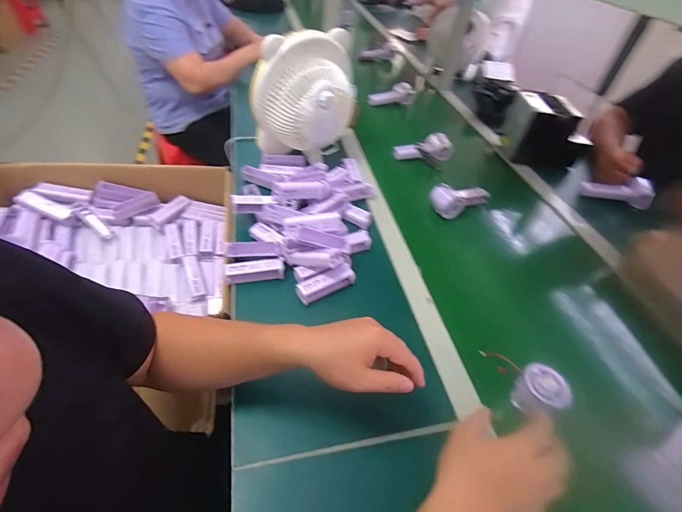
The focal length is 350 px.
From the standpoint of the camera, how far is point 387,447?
557 mm

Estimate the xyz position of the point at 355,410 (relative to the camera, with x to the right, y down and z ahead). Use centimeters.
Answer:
(2.0, 21.4, 48.9)

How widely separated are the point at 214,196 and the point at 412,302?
0.553 meters

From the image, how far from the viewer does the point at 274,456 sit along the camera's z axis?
43.6 centimetres

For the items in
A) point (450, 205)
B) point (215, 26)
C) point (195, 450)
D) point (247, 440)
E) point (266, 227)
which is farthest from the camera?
point (215, 26)

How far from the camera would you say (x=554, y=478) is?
0.359m

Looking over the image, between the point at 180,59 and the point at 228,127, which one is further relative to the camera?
the point at 228,127

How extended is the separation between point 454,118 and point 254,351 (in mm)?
1120

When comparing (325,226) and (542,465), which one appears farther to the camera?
(325,226)

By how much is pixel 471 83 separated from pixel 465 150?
36.8 cm

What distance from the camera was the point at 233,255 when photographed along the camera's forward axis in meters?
0.626

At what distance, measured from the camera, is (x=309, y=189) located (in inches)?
27.91

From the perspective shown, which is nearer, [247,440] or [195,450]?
[247,440]

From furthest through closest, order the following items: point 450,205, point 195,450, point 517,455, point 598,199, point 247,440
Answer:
point 598,199, point 450,205, point 195,450, point 247,440, point 517,455

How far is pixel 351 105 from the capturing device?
39.53 inches

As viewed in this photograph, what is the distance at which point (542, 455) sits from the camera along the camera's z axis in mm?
358

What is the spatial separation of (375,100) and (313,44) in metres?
0.462

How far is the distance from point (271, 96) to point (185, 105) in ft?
2.440

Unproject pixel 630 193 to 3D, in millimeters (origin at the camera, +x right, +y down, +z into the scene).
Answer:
(698, -152, 857)

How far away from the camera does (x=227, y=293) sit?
23.92 inches

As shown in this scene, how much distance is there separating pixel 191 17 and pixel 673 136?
1535mm

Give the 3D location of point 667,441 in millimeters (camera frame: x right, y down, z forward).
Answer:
(457, 259, 507)

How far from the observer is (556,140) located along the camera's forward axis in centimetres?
90.7
